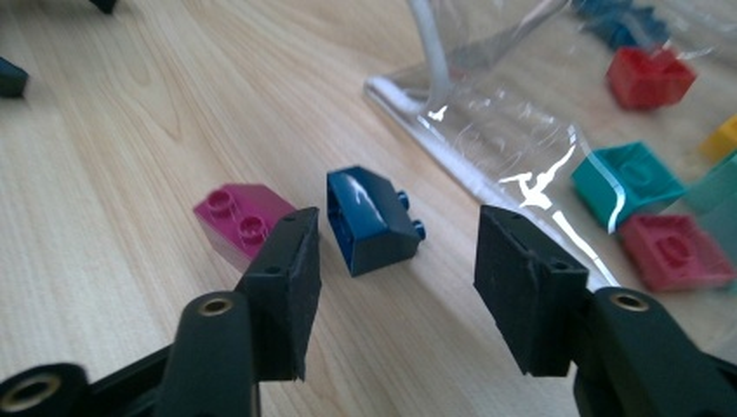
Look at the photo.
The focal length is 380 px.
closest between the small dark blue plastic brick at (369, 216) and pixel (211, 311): pixel (211, 311)
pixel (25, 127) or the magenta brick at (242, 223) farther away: pixel (25, 127)
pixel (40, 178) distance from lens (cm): 17.0
